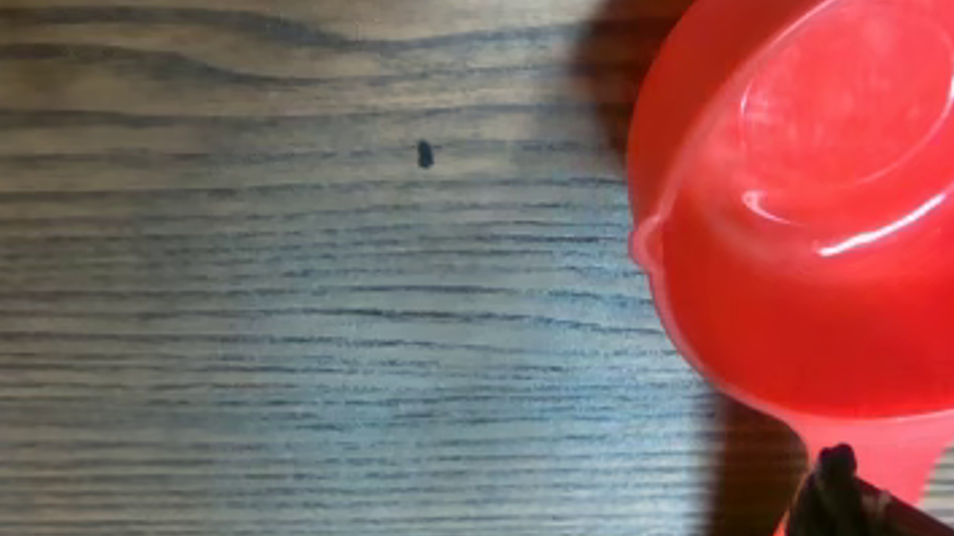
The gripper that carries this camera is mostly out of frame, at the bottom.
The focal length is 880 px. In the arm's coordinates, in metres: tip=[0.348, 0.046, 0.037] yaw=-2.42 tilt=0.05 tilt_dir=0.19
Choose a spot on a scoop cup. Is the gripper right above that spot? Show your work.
Scoop cup: pixel (944, 144)
Going straight down, the gripper lands at: (390, 295)
Error right in the image: about 0.075 m
Error up in the image: about 0.030 m
Image right, in the arm's axes = (cos(yaw), sin(yaw)) = (cos(-2.42), sin(-2.42)) = (-0.751, -0.661)
Image up, in the arm's axes = (-sin(yaw), cos(yaw)) = (0.661, -0.751)
Move = error right * image right + error up * image up = 0.075 * (-0.751, -0.661) + 0.030 * (0.661, -0.751) = (-0.036, -0.072) m
Goal = tip + move = (0.348, 0.046) + (-0.036, -0.072) = (0.312, -0.026) m
Length of the move = sqrt((-0.036)^2 + (-0.072)^2) = 0.080 m
Lined up (within 0.02 m)? 0.080 >= 0.02, so no
